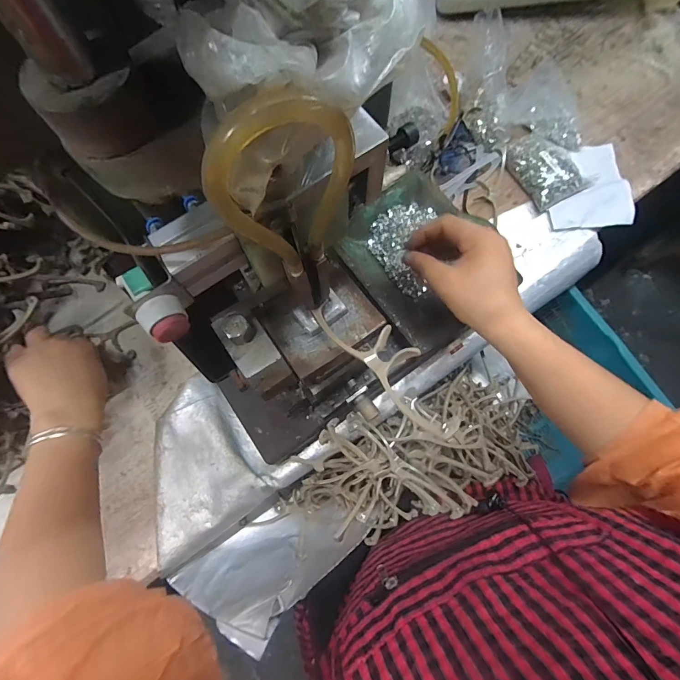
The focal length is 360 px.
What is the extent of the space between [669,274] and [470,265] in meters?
1.418

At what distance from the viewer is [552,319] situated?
1.057m

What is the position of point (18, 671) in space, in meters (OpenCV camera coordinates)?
(-0.178, 0.184, 0.192)

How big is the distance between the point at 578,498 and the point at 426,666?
23.8 cm

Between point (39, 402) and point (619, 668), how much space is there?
1.559ft

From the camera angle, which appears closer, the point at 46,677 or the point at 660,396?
the point at 46,677

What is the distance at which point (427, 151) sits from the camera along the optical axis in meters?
0.524

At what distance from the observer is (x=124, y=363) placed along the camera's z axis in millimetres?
463

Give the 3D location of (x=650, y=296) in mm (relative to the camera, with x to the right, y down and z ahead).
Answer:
(1175, -164, 1381)

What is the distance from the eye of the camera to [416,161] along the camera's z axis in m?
0.524

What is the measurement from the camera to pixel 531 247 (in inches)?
19.88

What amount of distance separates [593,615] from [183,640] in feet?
0.869

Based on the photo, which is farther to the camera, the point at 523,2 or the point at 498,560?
the point at 523,2

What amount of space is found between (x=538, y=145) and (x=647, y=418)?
411mm

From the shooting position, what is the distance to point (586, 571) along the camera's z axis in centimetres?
22.6

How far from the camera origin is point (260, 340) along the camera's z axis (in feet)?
0.868

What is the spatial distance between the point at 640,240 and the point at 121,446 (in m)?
1.648

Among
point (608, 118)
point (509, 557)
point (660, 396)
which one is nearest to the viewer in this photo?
point (509, 557)

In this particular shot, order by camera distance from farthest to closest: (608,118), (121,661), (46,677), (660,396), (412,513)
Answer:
(660,396) > (608,118) > (412,513) > (121,661) > (46,677)

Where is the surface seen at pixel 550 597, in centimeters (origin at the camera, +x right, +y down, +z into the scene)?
(12.8, 15.6, 21.5)

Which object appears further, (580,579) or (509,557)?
(509,557)

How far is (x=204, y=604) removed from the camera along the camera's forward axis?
392 millimetres

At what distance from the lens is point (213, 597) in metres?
0.396
